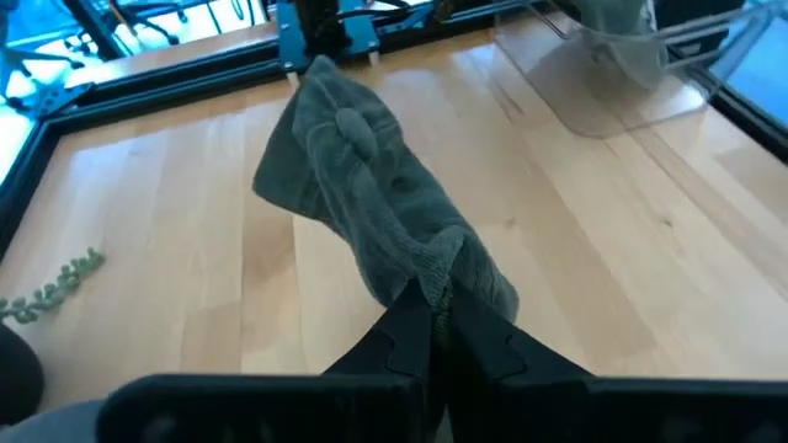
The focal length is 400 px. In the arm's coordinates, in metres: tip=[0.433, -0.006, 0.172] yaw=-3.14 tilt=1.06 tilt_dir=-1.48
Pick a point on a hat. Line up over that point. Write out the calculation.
Hat: at (425, 281)
Going straight down, the gripper lands at: (434, 294)
Offset right in the picture ~ -0.001 m
Offset up in the picture ~ -0.004 m
Picture right, in the arm's axes = (cos(yaw), sin(yaw)) = (cos(-3.14), sin(-3.14)) = (-1.000, -0.002)
Picture up, in the arm's axes = (-sin(yaw), cos(yaw)) = (0.002, -1.000)
Move = offset right * picture right + offset up * picture up = -0.001 * (-1.000, -0.002) + (-0.004) * (0.002, -1.000) = (0.001, 0.004) m
New position = tip + move = (0.433, -0.006) + (0.001, 0.004) = (0.434, -0.002) m
Length of the move = sqrt(0.001**2 + 0.004**2) = 0.004 m
Lined up before moving (within 0.02 m)? 0.004 < 0.02, so yes
